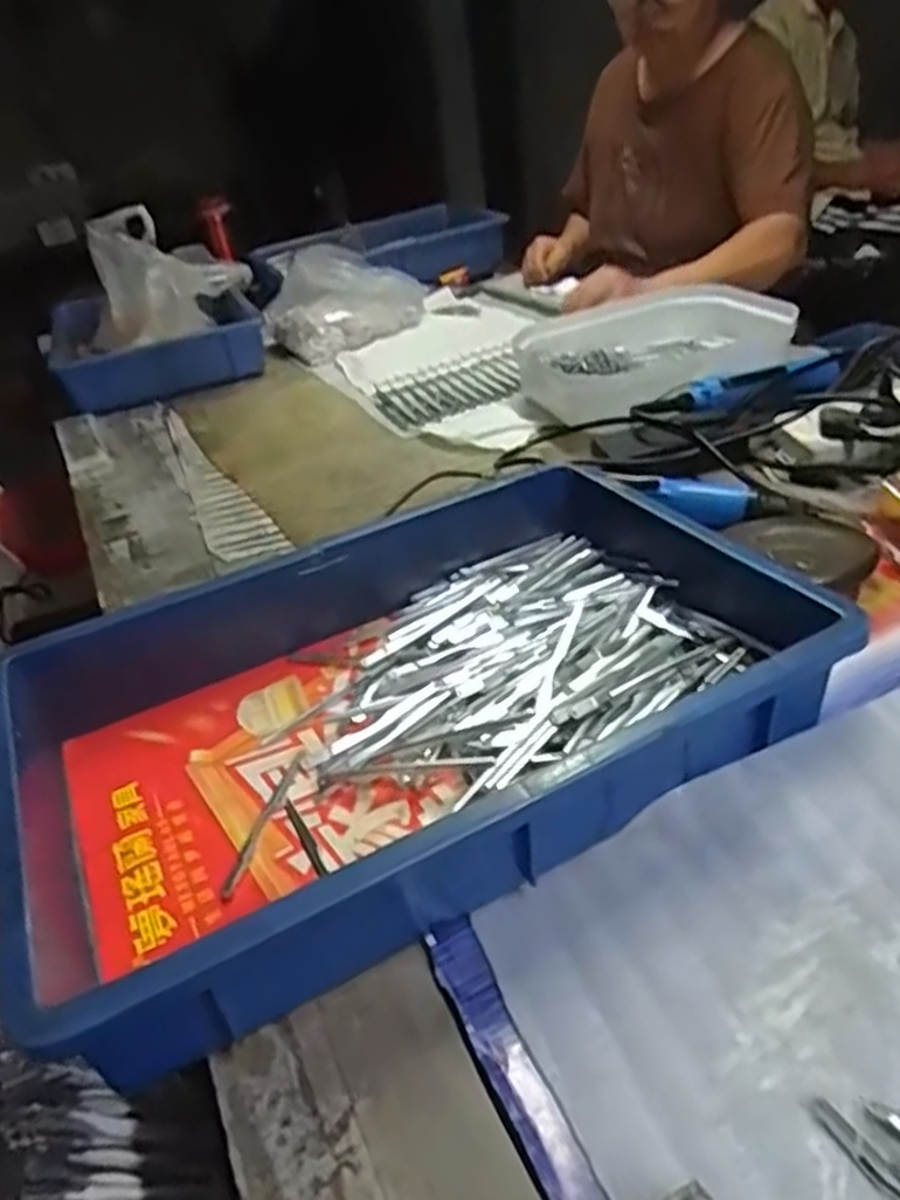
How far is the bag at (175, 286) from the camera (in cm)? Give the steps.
Endpoints: (97, 273), (251, 273)
Real size ≈ 24.3 cm
Apparent size = 251 - 97 = 154 px
Focal length ≈ 830 px
Distance = focal length × real size / apparent size = 830 × 24.3 / 154 = 131.0 cm
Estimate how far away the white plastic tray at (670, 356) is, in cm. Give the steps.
Endpoints: (522, 385), (799, 313)
Real size ≈ 30.7 cm
Apparent size = √((799 - 522)² + (385 - 313)²) = 286 px
Distance = focal length × real size / apparent size = 830 × 30.7 / 286 = 89.1 cm
